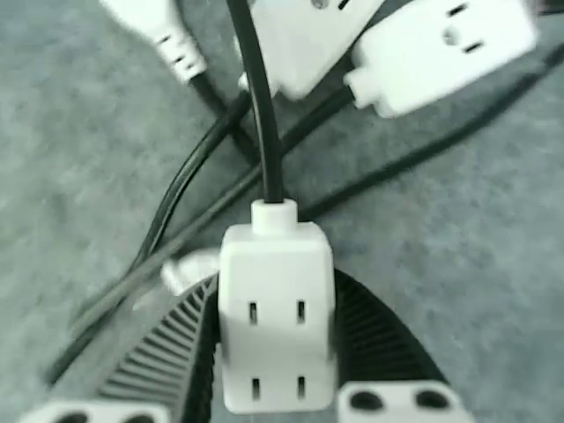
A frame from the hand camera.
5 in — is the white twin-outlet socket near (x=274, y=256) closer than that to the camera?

Yep.

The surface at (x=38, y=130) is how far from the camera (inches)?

5.3 in.

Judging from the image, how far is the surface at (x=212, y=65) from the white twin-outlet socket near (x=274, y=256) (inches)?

2.9 in.

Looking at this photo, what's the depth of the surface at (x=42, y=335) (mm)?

149 mm.

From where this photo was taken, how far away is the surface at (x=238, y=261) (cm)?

9.9 cm.

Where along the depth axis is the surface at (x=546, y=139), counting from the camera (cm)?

14.8 cm.

